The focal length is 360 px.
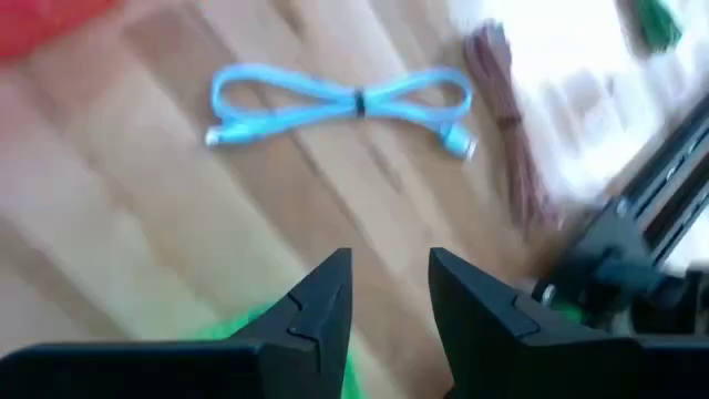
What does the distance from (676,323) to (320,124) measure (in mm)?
261

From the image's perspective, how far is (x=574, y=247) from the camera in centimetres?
30.1

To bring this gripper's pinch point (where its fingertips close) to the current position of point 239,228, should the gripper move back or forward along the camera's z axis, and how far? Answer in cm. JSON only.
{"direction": "forward", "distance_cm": 9.8}

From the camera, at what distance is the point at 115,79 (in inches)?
7.05

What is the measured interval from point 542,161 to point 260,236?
241 millimetres

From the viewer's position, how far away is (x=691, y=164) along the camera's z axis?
0.376 meters

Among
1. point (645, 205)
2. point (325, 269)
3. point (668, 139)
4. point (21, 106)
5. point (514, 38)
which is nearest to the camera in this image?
point (325, 269)

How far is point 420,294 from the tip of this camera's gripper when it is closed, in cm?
16.3

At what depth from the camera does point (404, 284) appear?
0.255m

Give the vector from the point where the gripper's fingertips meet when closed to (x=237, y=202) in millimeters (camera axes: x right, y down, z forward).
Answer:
(-81, -18, 97)

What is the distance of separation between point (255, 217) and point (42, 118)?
0.110m

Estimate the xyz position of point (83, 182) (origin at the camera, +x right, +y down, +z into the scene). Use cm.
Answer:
(-13.7, -1.0, 17.5)

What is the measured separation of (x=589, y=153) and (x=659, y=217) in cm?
11.1

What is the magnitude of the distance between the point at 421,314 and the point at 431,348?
29 mm

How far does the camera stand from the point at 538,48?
0.300 meters

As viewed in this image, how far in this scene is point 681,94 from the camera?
0.392 m

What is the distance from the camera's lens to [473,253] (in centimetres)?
28.0

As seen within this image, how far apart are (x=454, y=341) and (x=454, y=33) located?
0.243m

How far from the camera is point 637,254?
0.316 metres

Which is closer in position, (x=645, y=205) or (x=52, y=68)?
(x=52, y=68)

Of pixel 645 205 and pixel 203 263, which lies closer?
pixel 203 263

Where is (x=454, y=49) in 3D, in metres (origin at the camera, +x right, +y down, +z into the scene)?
(0.069, -0.112, 0.264)

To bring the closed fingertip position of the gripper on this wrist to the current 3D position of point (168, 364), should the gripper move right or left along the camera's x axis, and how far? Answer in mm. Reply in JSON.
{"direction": "left", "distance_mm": 30}

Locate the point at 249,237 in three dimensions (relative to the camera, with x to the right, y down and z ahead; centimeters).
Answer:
(-6.5, 2.1, 21.0)

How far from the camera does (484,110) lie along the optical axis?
0.891ft

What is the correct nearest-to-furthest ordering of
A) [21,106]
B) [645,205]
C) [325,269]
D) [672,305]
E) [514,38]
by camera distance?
[325,269], [21,106], [672,305], [514,38], [645,205]

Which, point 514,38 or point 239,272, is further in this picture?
point 514,38
